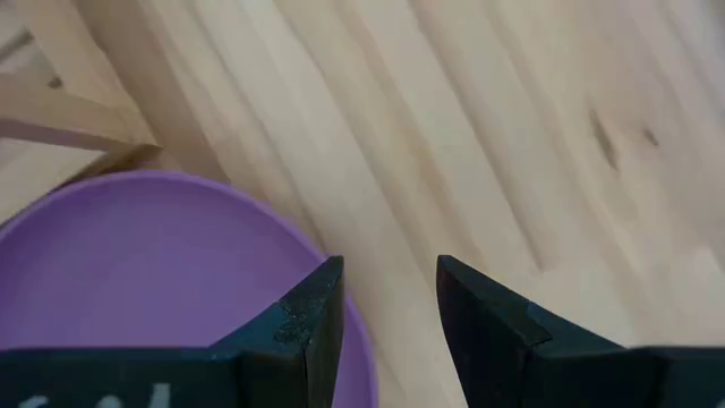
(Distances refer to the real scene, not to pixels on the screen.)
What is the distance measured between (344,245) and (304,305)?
106mm

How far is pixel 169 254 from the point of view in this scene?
18.2 centimetres

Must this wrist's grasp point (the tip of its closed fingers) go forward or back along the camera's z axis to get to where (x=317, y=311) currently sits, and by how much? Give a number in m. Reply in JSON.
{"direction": "back", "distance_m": 0.039}

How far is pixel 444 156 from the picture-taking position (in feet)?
0.57

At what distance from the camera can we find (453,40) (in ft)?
0.57

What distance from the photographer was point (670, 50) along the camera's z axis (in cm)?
16.8

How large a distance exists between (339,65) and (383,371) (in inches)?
5.90

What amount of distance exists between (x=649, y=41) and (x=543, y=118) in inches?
2.33

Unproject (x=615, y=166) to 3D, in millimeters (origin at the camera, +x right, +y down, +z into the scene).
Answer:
(120, -18, 171)

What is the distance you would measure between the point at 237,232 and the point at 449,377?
0.12 metres

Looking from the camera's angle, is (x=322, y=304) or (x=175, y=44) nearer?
(x=322, y=304)

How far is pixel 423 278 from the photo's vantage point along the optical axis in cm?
17.7

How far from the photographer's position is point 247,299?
0.18m

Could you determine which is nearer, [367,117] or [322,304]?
[322,304]

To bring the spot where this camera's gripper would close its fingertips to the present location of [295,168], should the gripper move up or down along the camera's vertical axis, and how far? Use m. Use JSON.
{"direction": "up", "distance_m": 0.037}

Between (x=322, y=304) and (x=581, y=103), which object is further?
(x=581, y=103)

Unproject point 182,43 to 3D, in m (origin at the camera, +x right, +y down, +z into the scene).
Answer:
(-0.087, -0.080, 0.180)

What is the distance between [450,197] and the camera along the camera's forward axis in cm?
17.5

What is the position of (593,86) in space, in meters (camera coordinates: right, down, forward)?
(0.109, -0.055, 0.170)

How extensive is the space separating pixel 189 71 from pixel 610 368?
0.20 metres

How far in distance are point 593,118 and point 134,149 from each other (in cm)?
21.5

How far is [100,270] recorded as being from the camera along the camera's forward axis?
0.18 metres

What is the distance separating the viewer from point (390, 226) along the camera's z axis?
0.582ft

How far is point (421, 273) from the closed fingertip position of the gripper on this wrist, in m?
0.07

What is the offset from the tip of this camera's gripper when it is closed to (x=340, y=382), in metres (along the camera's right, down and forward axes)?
(-0.019, 0.056, 0.045)
